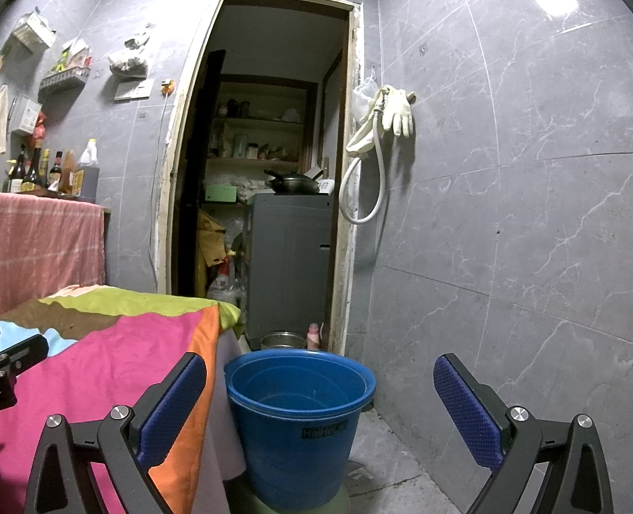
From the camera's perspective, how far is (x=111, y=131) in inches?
30.69

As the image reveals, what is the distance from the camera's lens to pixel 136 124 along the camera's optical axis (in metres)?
0.812

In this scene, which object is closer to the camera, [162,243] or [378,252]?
[162,243]

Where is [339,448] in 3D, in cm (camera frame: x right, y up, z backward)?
(3.8, -31.6, -37.1)

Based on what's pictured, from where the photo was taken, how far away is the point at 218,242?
1.889m

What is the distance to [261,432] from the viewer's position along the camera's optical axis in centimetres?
33.8

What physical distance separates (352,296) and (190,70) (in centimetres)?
118.1

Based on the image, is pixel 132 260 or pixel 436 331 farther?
pixel 132 260

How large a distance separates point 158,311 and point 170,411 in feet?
1.430

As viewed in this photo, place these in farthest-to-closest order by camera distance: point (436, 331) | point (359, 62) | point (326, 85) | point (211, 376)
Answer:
1. point (326, 85)
2. point (359, 62)
3. point (436, 331)
4. point (211, 376)

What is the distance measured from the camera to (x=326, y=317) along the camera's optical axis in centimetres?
119.3

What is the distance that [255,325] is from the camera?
1.381 metres

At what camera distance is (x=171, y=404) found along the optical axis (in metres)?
0.075

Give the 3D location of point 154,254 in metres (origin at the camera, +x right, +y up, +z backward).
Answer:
(-0.604, 0.019, -0.897)

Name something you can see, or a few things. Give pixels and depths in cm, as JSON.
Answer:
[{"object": "grey appliance", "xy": [290, 263], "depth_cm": 141.4}, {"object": "doorway", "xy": [270, 209], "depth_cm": 135.6}, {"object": "blue bucket", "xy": [297, 424], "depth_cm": 32.7}]

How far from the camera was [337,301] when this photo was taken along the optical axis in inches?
44.21

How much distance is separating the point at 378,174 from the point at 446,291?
56.3 cm

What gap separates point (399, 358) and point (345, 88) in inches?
45.41
